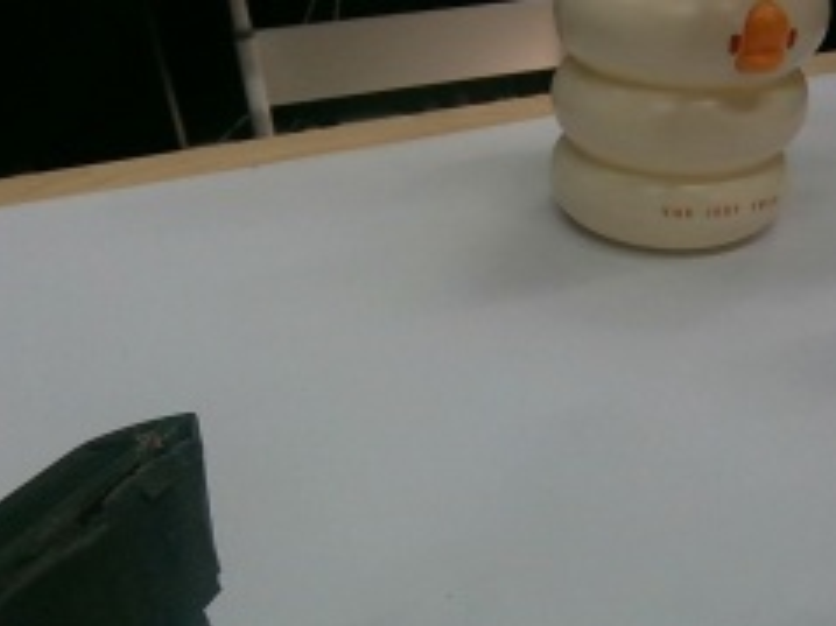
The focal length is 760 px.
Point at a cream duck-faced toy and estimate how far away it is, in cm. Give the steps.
Position in the image: (676, 85)
Endpoints: (561, 124), (799, 124)
Span in the image = 799 - 561 = 238 px
True span ~ 9.0 cm
Depth = focal length * true span / span in the image = 760 * 9.0 / 238 = 28.7 cm
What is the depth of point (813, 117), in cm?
44.1
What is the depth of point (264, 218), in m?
0.341
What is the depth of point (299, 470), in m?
0.218
